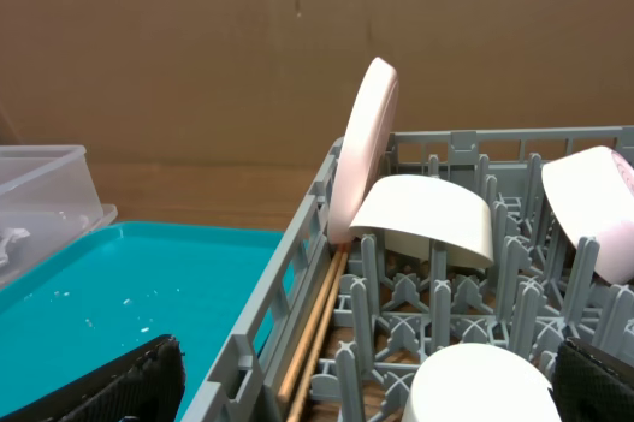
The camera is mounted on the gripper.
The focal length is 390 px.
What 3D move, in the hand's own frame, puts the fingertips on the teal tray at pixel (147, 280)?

Left: 234 mm, down: 163 mm and forward: 271 mm.

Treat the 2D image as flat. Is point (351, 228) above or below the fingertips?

Above.

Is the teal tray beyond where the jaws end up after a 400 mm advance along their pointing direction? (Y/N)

N.

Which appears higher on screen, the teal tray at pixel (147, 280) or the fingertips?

The teal tray at pixel (147, 280).

